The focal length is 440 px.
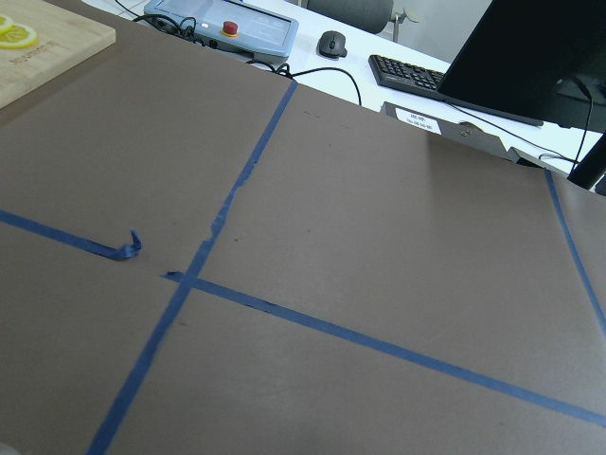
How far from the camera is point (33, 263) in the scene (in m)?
0.313

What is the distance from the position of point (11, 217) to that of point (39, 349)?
0.392ft

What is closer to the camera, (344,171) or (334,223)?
(334,223)

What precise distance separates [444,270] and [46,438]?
1.158ft

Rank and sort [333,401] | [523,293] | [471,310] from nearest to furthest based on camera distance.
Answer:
1. [333,401]
2. [471,310]
3. [523,293]

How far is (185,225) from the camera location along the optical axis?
381mm

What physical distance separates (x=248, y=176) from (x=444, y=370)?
260 mm

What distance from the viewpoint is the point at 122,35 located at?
0.587 meters

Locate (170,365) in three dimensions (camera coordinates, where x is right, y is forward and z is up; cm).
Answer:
(-8.8, 29.0, -9.2)

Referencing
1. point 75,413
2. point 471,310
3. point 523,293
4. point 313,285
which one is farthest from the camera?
point 523,293

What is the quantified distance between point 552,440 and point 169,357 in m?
0.294

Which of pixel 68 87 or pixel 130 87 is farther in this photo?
pixel 130 87

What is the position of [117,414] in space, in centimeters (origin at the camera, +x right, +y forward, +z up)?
(-11.1, 25.9, -11.2)

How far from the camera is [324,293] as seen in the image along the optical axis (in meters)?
0.373

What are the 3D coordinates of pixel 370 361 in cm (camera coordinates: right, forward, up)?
(5.1, 33.8, -10.5)

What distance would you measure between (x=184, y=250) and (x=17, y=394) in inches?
5.89

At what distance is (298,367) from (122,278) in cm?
14.6

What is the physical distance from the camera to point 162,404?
27.1 cm

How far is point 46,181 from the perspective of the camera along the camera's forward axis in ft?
1.213

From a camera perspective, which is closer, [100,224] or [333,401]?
[333,401]

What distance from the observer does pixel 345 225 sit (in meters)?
0.444

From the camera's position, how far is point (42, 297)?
29.7 centimetres

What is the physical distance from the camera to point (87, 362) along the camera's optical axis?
0.904 ft
